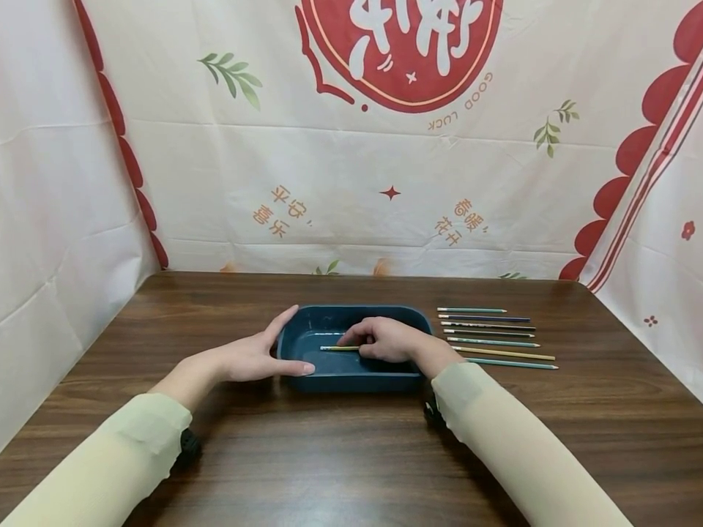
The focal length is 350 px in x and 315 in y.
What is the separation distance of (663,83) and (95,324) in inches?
44.02

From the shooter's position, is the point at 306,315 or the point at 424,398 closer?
the point at 424,398

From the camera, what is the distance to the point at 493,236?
2.515ft

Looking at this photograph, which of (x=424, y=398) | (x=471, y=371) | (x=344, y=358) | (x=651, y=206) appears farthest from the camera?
(x=651, y=206)

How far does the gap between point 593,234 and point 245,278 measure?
0.801 metres

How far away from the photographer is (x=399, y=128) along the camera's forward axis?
2.053ft

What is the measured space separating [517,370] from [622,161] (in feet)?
1.681

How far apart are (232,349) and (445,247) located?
0.509 metres

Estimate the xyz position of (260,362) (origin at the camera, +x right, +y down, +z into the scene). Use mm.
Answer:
(-120, 146, 472)

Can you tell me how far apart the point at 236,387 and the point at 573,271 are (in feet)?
2.633

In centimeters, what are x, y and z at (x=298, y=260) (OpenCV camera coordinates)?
(-11.7, -0.7, 78.7)

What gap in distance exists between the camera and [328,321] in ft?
2.066

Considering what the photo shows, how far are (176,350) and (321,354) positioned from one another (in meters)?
0.243

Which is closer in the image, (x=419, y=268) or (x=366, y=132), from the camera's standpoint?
(x=366, y=132)

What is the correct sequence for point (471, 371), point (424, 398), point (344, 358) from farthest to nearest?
point (344, 358) → point (424, 398) → point (471, 371)

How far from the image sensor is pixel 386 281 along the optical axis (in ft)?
2.606

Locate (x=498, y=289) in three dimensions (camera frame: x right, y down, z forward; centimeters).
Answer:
(34.3, 6.7, 79.1)

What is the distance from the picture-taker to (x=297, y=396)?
53.0 centimetres

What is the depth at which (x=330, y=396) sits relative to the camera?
1.729ft

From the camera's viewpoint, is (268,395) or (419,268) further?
(419,268)

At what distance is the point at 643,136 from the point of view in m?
0.635

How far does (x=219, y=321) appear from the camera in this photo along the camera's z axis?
2.202 feet

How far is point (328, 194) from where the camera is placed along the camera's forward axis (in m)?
0.695
